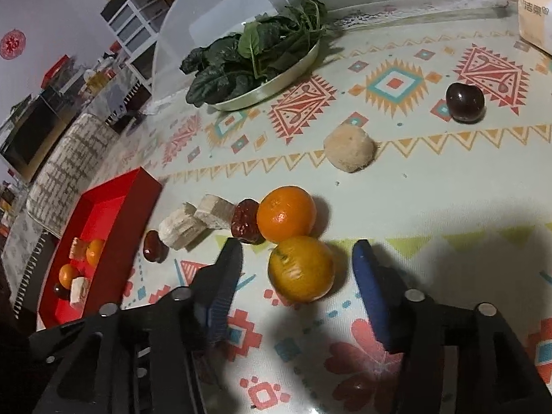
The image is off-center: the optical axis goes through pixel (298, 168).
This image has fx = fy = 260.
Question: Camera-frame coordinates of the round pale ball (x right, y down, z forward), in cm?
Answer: [3.3, -1.7, 15.5]

